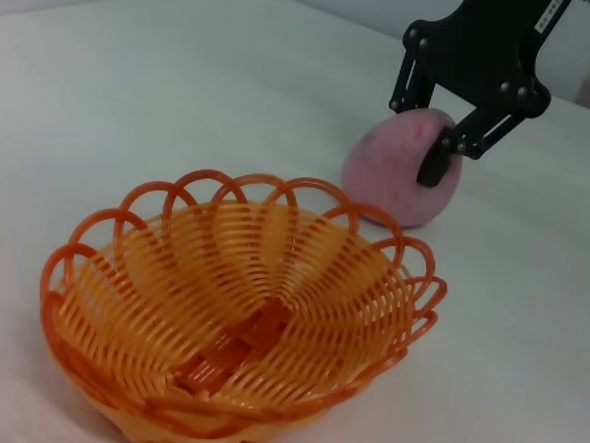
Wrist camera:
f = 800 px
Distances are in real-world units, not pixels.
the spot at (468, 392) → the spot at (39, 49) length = 34.5 cm
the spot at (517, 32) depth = 35.9 cm
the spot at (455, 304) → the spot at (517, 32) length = 12.6 cm
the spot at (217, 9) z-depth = 70.8 cm
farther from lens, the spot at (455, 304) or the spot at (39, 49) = the spot at (39, 49)
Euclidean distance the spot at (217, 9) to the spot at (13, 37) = 23.5 cm
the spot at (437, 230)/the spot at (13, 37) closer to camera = the spot at (437, 230)
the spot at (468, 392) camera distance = 32.2 cm
